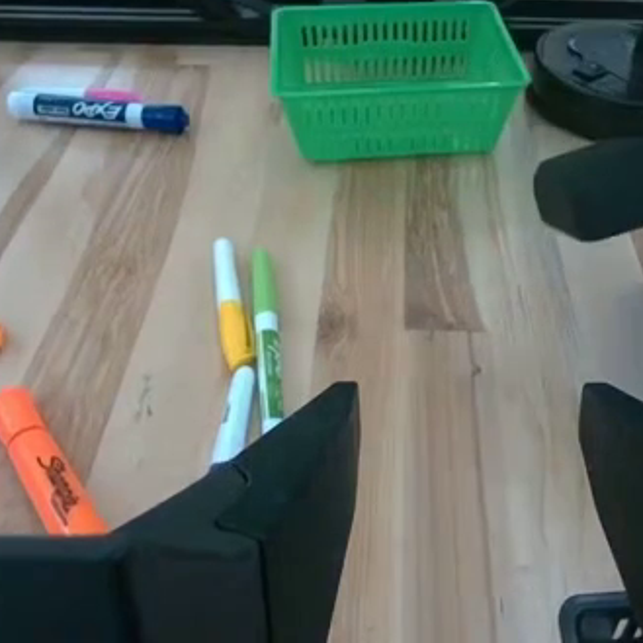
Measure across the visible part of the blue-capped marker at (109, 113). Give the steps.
Actual span ≈ 12.6 cm
Edges: (6, 103), (189, 121)
Span in the image = √((189 − 6)² + (121 − 103)²) = 184 px
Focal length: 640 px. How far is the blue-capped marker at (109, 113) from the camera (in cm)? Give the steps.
Depth = focal length × actual span / span in the image = 640 × 12.6 / 184 = 43.8 cm
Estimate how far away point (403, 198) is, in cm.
38.6
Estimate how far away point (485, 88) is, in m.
0.371
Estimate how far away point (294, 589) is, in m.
0.068
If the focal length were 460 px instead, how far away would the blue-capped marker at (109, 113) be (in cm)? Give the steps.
Depth = focal length × actual span / span in the image = 460 × 12.6 / 184 = 31.5 cm
